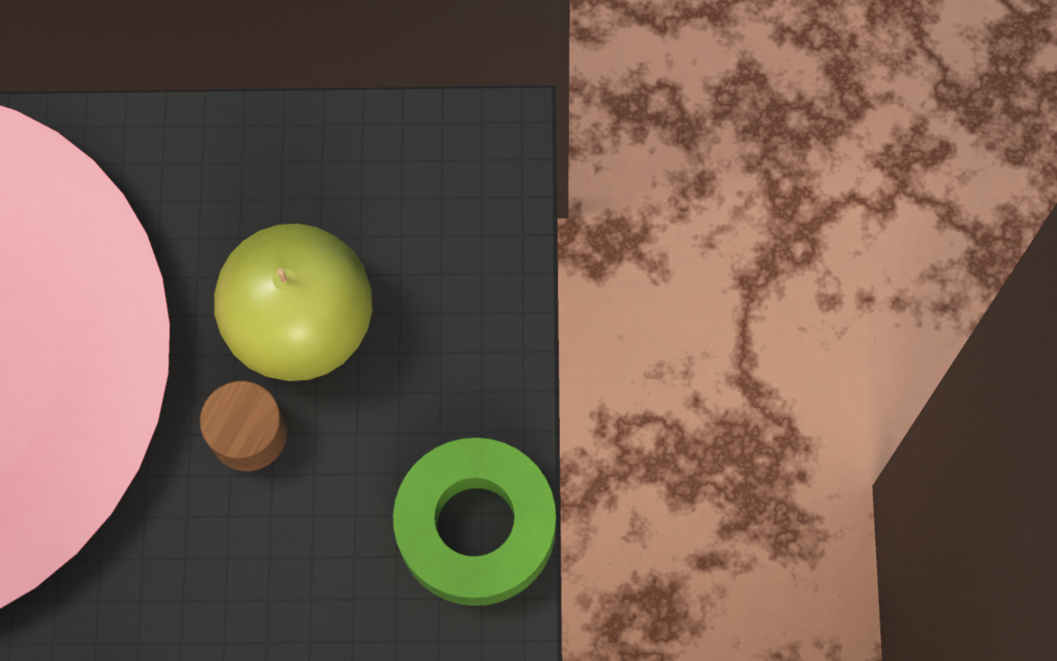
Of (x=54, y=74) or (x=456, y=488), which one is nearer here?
(x=456, y=488)

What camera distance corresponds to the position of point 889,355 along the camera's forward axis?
173.1 centimetres

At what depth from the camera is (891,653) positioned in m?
1.61

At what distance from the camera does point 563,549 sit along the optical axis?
168.7 centimetres

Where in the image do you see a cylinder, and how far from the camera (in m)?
(244, 425), 0.822 m

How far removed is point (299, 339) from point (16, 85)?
0.77 metres

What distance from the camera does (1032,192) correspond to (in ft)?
5.82

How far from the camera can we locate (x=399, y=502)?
817 mm

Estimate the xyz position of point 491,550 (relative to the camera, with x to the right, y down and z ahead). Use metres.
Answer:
(-0.015, 0.089, 0.830)

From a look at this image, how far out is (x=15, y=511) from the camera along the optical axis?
82.8 centimetres

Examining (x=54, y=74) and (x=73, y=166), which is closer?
(x=73, y=166)

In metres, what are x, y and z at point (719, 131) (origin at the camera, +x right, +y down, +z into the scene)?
(0.168, -0.174, 1.794)

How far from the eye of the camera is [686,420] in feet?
5.63

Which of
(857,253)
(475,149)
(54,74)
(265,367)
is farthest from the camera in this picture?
(857,253)

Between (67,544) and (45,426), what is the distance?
0.181 ft

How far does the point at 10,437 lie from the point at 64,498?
0.04 meters

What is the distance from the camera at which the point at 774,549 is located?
5.526 feet

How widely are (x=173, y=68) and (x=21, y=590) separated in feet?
2.37
